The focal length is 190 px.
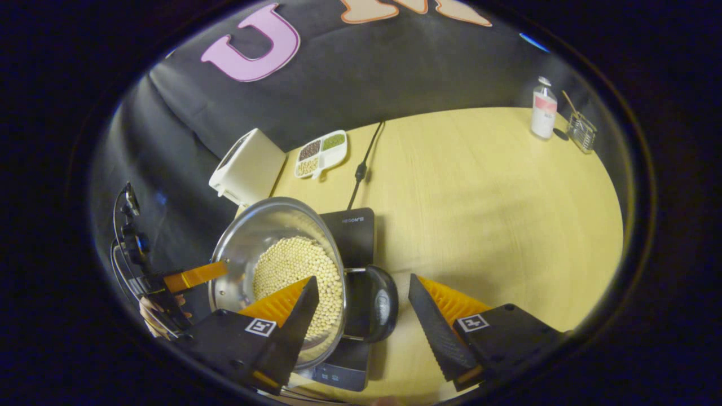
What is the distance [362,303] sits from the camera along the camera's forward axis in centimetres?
18.3

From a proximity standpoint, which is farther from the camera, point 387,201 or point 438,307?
point 387,201

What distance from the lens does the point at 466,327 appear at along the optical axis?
0.201ft

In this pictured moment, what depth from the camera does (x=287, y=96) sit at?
376 millimetres

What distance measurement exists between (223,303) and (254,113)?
56.4cm

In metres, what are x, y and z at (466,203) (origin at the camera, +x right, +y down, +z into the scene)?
(0.172, -0.008, 0.263)

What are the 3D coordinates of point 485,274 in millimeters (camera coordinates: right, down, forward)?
(175, 108, 197)

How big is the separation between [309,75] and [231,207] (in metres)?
0.759

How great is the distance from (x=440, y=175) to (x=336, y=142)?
299 millimetres

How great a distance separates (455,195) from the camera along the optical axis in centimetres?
27.8

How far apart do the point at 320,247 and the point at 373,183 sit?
0.190 meters

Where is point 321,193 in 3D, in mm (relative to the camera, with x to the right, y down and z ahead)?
(-92, -38, 405)

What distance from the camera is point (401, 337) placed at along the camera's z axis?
194 millimetres

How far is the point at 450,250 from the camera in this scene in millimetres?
239

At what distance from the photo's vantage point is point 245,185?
0.397 m

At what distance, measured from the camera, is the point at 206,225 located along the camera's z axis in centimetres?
58.7

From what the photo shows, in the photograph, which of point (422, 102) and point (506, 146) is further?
point (422, 102)

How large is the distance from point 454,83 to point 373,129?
0.913 feet

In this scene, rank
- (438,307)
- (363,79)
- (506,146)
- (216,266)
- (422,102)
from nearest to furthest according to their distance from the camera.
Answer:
(438,307) → (216,266) → (506,146) → (363,79) → (422,102)

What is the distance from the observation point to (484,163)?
0.919 feet

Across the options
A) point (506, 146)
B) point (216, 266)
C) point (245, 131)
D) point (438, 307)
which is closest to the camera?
point (438, 307)

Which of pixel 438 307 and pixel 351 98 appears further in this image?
pixel 351 98

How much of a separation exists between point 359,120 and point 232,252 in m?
0.483
